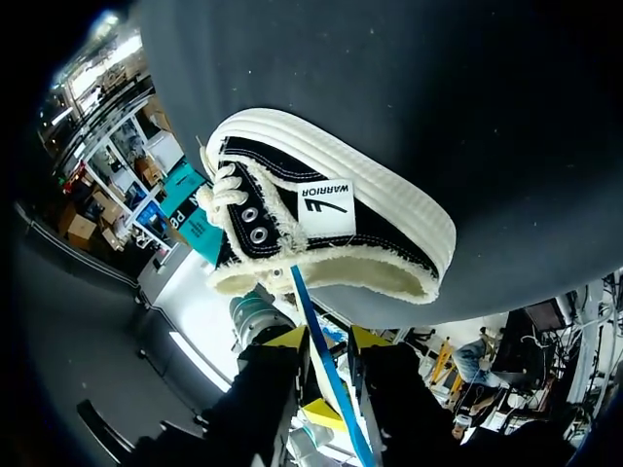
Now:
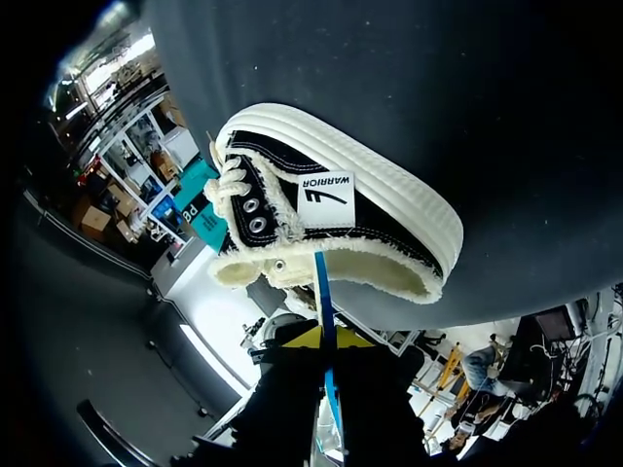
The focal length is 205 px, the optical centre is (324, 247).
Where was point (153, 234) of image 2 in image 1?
[138, 241]
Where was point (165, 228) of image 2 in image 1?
[151, 234]
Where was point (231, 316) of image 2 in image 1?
[220, 321]
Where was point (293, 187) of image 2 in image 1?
[292, 195]
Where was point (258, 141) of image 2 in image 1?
[253, 148]
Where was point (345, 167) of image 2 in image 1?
[343, 175]
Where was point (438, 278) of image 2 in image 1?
[435, 280]
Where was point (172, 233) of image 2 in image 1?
[158, 240]
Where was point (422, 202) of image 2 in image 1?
[420, 209]
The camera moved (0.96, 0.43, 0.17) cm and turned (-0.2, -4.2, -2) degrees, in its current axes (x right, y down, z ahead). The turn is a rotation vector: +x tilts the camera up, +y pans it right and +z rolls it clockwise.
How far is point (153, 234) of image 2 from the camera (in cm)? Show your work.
Same point in image 1: (138, 241)
Lens distortion: too large to triangulate
Estimated depth ≈ 238.3 cm
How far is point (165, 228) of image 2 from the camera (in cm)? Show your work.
Same point in image 1: (151, 234)
Lens distortion: too large to triangulate
Estimated depth ≈ 238.3 cm
